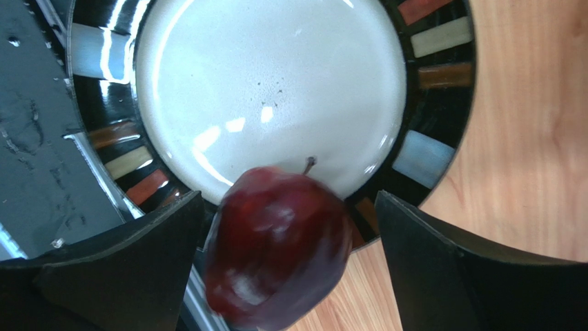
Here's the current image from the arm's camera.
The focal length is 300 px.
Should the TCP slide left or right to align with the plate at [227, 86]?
Left.
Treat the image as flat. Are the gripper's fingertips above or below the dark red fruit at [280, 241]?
Above.
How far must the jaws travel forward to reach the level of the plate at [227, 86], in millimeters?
Approximately 68 mm.
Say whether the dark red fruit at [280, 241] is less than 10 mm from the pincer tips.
No.
